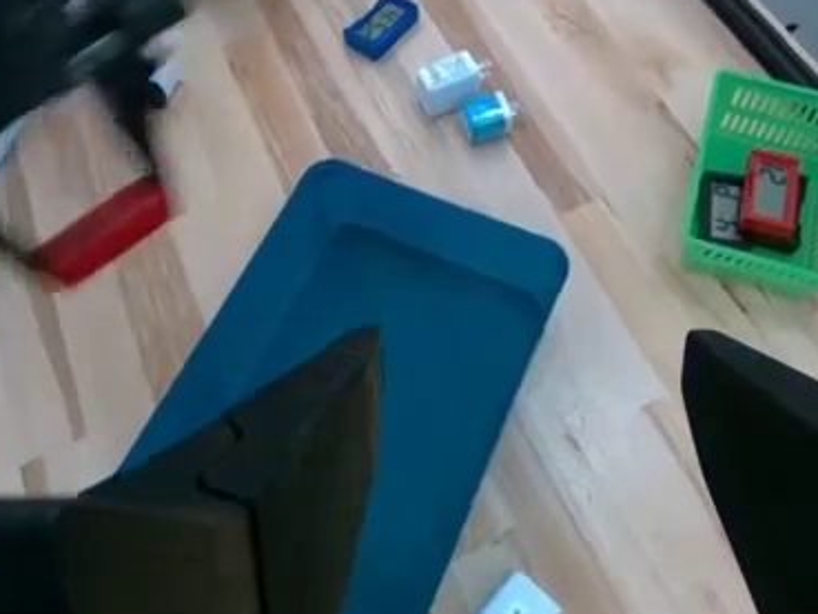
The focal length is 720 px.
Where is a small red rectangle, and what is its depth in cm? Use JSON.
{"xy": [774, 167], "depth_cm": 52.2}
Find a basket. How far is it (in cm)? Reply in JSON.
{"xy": [770, 116], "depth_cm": 54.7}
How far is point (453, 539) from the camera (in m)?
0.43
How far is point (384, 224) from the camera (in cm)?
52.1
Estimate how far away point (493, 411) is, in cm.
47.0
